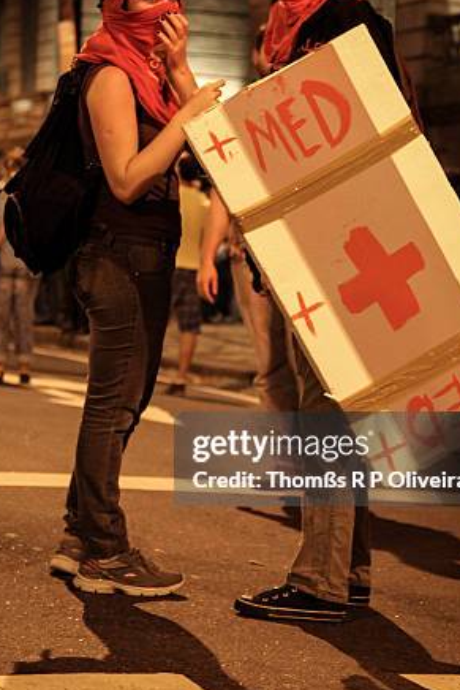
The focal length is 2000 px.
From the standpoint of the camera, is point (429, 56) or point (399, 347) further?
point (429, 56)

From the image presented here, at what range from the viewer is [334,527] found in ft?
19.6

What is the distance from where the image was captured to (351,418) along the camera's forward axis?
5418mm

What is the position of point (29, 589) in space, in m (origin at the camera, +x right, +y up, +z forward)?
(-0.63, -0.77, 6.31)

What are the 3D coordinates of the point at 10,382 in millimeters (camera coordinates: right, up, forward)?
(-1632, -276, 14901)

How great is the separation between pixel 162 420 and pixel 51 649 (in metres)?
7.02

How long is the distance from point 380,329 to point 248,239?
1.30 ft

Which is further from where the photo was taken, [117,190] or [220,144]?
[117,190]

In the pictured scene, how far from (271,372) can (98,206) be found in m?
2.13

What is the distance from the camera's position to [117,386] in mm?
6243

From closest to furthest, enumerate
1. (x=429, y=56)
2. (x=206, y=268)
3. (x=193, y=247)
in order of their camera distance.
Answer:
(x=206, y=268) → (x=193, y=247) → (x=429, y=56)

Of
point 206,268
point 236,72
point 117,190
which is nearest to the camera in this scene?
point 117,190

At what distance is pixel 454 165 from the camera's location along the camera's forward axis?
2881 centimetres

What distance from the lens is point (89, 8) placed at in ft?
137

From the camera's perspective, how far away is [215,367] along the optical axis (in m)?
18.4

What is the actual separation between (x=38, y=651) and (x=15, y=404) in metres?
7.31

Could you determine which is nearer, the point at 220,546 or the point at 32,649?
the point at 32,649

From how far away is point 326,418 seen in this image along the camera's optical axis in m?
5.89

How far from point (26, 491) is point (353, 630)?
2862mm

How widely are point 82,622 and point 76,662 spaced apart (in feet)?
1.72

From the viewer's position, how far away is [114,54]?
6.15 m

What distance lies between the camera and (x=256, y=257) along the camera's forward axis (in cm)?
499

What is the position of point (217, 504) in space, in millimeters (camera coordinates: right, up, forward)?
(-54, -680, 8598)
